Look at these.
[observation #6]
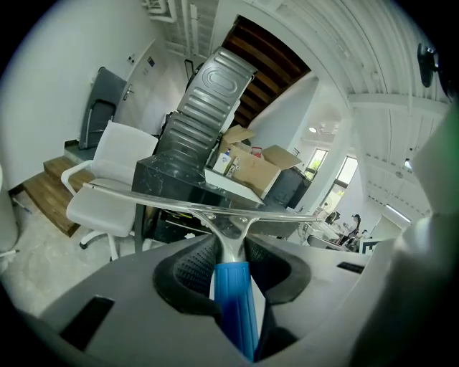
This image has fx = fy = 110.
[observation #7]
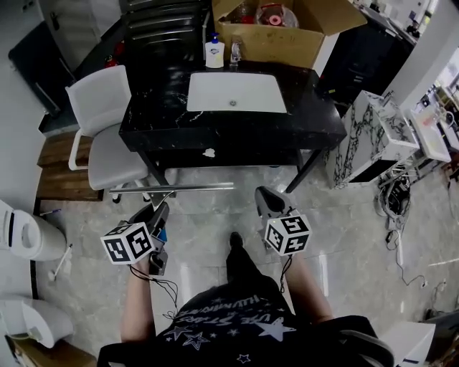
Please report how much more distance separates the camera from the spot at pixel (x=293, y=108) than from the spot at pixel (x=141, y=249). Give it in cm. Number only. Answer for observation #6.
91.1
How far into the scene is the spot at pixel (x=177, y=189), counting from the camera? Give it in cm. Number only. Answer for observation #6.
41.7
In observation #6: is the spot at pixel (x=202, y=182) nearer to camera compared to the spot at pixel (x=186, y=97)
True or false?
true
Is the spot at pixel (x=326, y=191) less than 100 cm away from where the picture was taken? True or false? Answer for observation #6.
false
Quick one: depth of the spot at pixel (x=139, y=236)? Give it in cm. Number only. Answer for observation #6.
47.2
